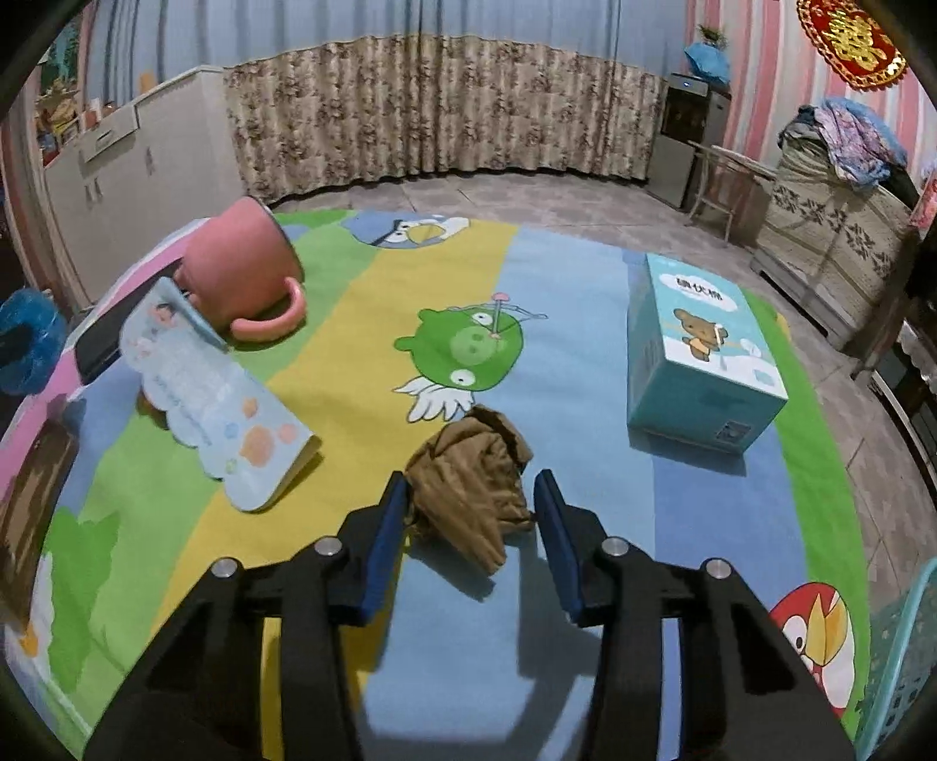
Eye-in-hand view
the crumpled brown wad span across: 48 mm.
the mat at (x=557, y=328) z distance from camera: 208 mm.
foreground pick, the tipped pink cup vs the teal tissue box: The teal tissue box.
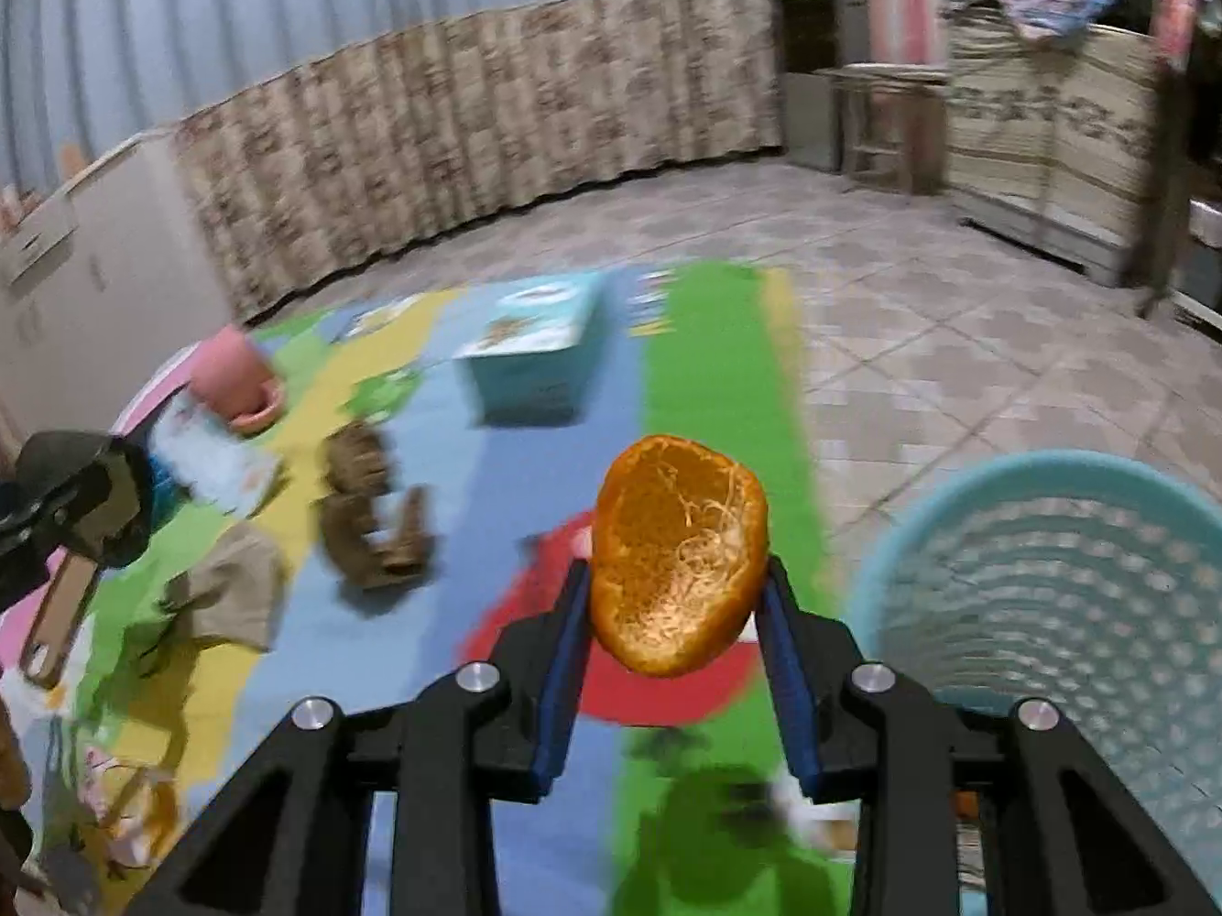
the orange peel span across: 34 mm.
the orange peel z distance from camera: 106 mm.
